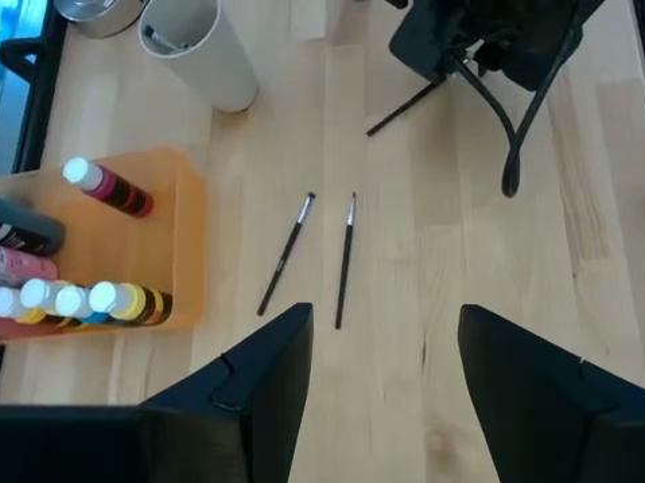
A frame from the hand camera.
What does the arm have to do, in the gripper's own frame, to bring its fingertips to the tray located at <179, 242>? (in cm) 17.0 centimetres left, then 8.5 centimetres down, then 29.9 centimetres forward
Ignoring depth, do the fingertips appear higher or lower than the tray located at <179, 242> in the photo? lower
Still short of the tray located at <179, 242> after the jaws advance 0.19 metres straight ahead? yes
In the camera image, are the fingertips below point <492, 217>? yes
